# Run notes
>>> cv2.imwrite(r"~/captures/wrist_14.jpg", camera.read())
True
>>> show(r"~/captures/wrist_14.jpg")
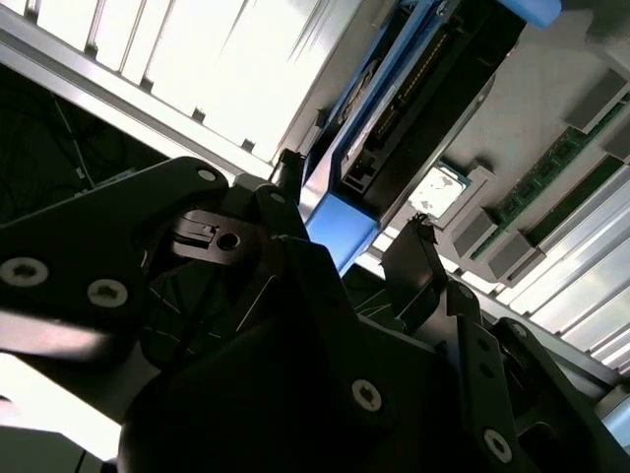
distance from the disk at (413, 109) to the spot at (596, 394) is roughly 16.4 inches
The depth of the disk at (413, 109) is 4.6 inches.
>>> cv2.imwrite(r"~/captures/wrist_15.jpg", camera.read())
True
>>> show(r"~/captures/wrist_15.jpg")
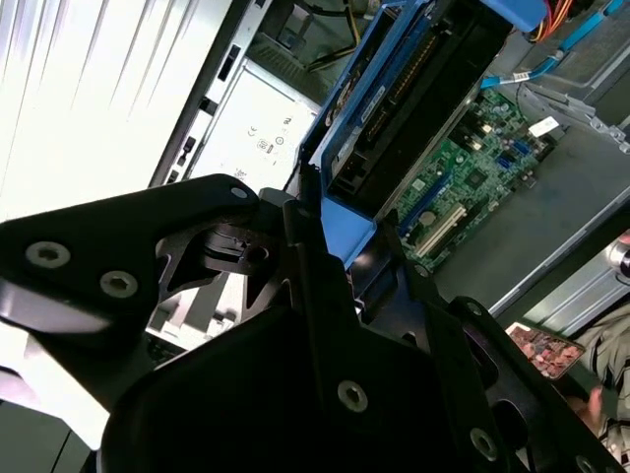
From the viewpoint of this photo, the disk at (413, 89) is 4.9 inches away.
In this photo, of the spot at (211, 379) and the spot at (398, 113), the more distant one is the spot at (398, 113).
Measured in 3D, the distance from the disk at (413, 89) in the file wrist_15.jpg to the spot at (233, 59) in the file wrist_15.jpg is 7.7 inches.
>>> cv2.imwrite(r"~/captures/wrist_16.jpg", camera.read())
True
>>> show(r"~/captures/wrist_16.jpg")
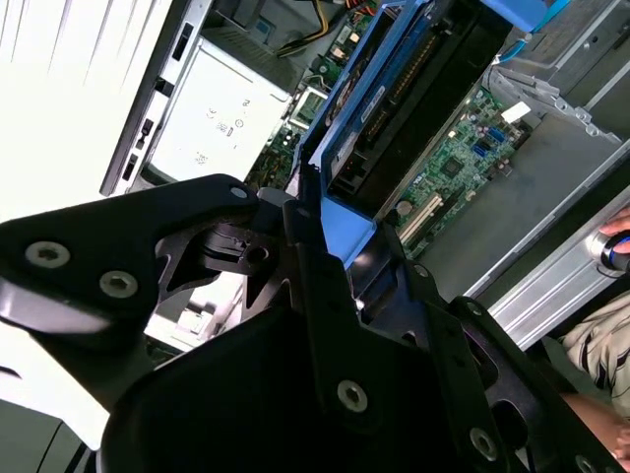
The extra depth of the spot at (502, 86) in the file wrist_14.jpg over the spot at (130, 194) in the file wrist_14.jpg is 6.3 inches.
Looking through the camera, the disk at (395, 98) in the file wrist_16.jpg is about 5.0 inches away.
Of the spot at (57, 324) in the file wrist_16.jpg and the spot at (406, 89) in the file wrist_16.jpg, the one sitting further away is the spot at (406, 89) in the file wrist_16.jpg.
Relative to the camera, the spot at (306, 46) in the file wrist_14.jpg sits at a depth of 9.7 inches.
